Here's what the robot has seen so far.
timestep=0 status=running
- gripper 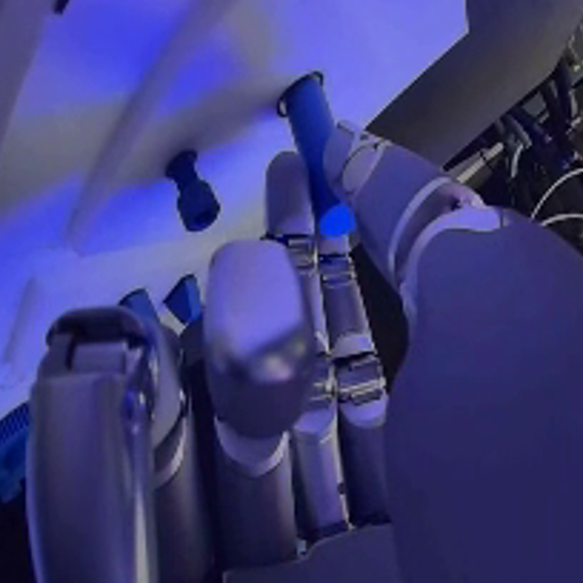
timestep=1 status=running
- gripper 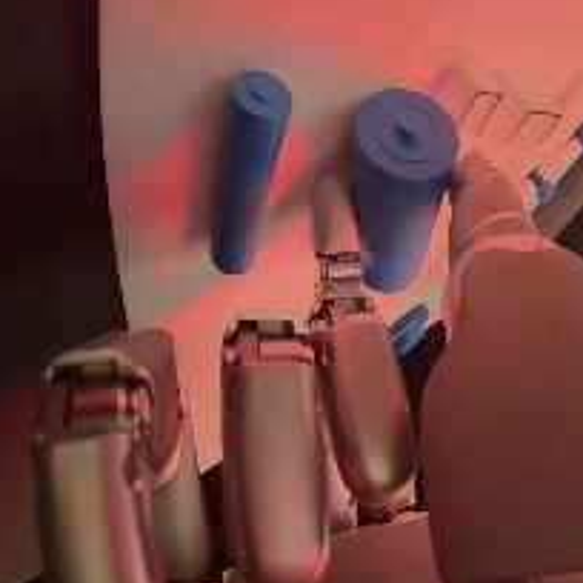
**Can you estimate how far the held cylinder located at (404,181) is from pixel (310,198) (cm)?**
around 4 centimeters

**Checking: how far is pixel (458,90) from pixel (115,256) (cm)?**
around 12 centimeters

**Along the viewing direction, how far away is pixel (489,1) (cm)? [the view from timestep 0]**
around 19 centimeters

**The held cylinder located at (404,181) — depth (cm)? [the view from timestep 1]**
around 11 centimeters

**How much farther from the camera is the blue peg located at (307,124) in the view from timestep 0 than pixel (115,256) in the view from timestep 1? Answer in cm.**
2 centimeters

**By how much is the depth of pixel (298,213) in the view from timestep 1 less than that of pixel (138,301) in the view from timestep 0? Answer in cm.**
5 centimeters

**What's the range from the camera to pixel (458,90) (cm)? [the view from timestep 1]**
around 12 centimeters

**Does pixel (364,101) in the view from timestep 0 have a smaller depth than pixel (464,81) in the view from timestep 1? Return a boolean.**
false

